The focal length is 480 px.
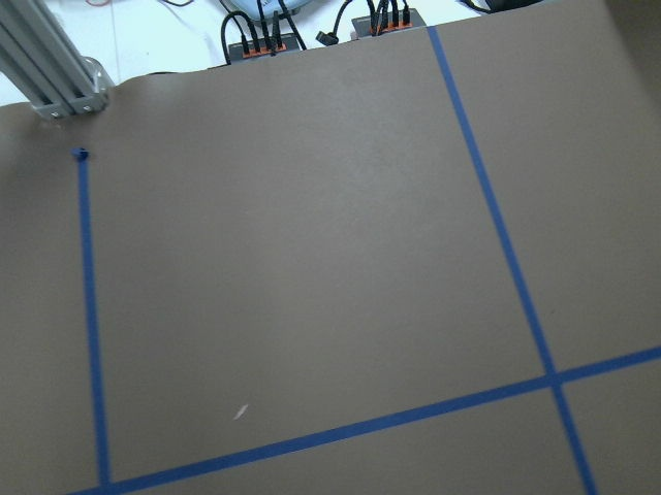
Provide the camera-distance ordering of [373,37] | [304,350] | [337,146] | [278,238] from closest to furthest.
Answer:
[304,350], [278,238], [337,146], [373,37]

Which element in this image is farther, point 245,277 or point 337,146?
point 337,146

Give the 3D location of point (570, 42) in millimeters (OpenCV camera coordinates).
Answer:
(267, -227, 532)

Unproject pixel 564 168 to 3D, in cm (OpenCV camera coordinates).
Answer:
(23.6, -7.9, 48.4)

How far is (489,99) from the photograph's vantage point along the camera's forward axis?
509 mm

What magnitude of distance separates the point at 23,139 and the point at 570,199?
56.1 cm

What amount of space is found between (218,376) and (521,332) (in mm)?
274

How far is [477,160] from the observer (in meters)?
0.49

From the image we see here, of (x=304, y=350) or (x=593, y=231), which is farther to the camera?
(x=593, y=231)

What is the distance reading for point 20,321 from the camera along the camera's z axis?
1.429ft

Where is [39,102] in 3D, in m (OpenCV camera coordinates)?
(-0.295, -0.145, 0.480)

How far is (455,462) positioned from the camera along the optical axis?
0.40 m

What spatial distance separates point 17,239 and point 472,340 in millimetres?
441

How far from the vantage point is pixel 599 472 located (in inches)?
15.66

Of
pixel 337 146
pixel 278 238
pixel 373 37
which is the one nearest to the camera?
pixel 278 238

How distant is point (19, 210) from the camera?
1.538 feet

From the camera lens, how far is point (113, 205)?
471 mm

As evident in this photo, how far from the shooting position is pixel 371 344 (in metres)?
0.43

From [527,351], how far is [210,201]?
32.9cm

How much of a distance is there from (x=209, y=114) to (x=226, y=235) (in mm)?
137

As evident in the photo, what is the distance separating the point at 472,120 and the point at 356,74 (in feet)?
0.44

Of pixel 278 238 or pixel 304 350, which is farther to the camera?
pixel 278 238

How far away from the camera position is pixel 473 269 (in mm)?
451
